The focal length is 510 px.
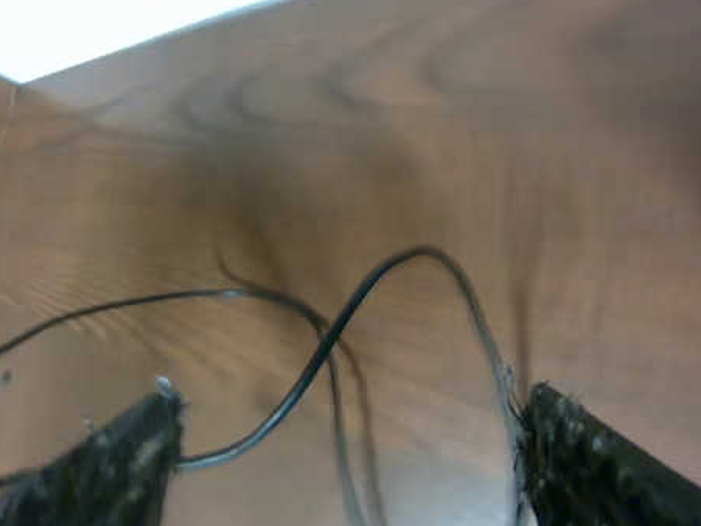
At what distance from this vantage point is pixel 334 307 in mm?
344

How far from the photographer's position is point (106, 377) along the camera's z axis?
0.481 metres

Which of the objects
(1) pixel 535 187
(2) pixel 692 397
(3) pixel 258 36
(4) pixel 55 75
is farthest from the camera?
(4) pixel 55 75

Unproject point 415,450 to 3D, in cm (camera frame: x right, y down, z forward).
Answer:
(3.7, 10.6, 28.8)

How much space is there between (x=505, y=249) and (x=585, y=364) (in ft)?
0.241

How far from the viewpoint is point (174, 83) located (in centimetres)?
53.9

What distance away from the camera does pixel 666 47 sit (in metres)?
0.263

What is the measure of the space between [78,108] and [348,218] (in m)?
0.518

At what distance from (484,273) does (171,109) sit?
394mm

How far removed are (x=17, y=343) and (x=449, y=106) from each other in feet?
1.929

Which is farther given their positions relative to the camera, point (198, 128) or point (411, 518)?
point (198, 128)

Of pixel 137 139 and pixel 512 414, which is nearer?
pixel 512 414

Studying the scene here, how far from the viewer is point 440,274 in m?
0.305

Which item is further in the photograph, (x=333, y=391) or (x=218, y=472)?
(x=218, y=472)

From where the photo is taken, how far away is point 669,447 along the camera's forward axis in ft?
0.730

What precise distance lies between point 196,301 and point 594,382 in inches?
12.23

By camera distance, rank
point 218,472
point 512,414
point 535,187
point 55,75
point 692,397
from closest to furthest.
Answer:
point 692,397 < point 512,414 < point 535,187 < point 218,472 < point 55,75

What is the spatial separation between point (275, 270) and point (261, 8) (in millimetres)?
267

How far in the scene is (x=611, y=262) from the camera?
0.831 feet

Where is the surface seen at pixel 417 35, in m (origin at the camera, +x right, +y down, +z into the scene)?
(0.048, -0.163, 0.360)

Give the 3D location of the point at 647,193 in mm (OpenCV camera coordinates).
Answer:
(146, -34, 251)

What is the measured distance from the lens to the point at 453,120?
0.325m

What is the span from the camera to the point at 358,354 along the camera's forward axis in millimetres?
325
